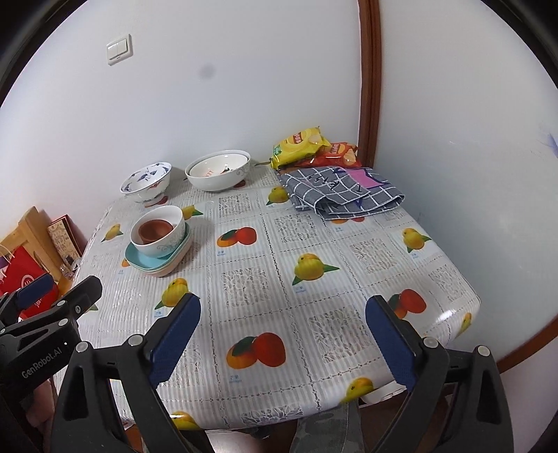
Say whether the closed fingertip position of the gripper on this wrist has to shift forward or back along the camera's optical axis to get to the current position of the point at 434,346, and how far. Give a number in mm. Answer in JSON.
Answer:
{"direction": "back", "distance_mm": 66}

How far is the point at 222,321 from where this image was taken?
30.4 centimetres

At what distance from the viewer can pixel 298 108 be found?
2.049 ft

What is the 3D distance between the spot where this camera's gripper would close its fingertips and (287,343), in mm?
187

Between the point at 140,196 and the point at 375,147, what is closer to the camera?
the point at 140,196

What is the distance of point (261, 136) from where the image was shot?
0.66 m

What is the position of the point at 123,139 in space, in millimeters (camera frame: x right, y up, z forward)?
(-537, 328, 516)

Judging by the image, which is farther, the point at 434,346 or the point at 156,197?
the point at 156,197

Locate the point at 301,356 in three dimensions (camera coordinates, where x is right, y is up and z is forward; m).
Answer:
(0.025, -0.163, 0.263)

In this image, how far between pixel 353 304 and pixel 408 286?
11.4 cm

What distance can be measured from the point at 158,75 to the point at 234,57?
0.24m

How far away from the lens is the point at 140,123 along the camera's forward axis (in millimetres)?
508

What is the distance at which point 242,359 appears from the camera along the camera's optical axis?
0.856 feet

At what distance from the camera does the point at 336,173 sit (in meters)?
0.53

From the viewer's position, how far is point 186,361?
25.3 centimetres

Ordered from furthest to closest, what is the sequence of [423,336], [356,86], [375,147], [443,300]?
[375,147] > [356,86] > [443,300] > [423,336]

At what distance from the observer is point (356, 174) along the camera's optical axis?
53.6 centimetres

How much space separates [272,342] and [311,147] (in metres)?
0.51

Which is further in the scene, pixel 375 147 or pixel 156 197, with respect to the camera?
pixel 375 147

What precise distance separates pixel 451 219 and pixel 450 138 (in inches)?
8.58

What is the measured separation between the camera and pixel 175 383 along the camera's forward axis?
22.6cm

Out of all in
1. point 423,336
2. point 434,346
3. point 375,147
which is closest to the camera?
point 434,346

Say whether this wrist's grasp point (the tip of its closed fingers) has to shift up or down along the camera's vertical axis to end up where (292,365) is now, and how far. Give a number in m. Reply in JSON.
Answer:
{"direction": "down", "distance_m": 0.136}

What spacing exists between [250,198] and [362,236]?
0.29 m

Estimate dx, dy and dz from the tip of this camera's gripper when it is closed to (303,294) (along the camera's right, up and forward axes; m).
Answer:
(0.031, -0.054, 0.206)

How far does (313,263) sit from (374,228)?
6.74 inches

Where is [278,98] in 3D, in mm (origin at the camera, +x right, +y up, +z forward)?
(-15, 449, 588)
